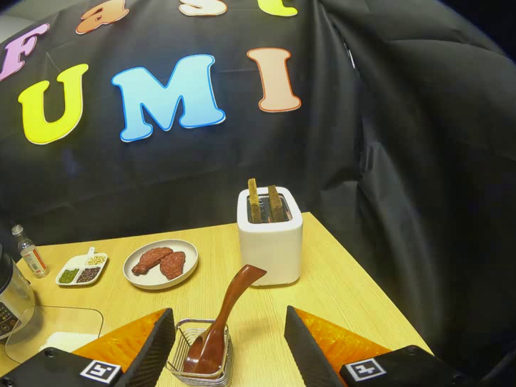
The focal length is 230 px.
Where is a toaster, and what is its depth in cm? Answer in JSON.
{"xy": [270, 235], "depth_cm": 40.1}
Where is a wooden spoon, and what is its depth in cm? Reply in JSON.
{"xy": [221, 319], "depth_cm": 27.2}
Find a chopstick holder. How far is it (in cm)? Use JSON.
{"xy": [216, 381], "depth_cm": 22.6}
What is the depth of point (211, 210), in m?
0.85
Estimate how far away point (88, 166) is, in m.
0.70
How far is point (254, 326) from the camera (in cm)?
36.9
